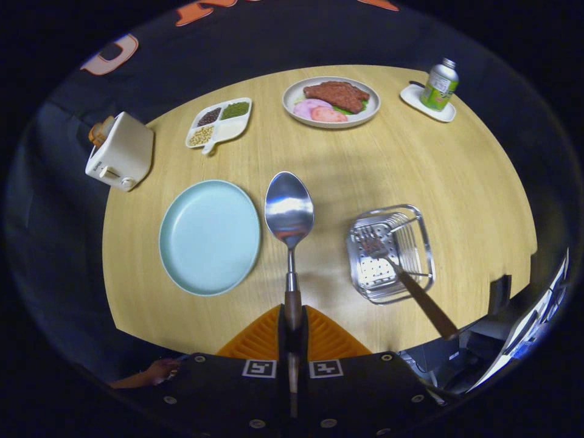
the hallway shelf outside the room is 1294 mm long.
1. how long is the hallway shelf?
1294 mm
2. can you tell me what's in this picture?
a gripper holding a big metal spoon over a table with a pale blue plate, a wire basket with a utensil in it, a toaster, a divided dish, a plate of food and a bottle.
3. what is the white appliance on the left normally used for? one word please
toasting
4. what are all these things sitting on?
a light wooden table
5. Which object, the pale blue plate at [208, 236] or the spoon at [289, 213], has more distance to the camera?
The pale blue plate.
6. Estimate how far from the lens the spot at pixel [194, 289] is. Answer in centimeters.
27.7 cm.
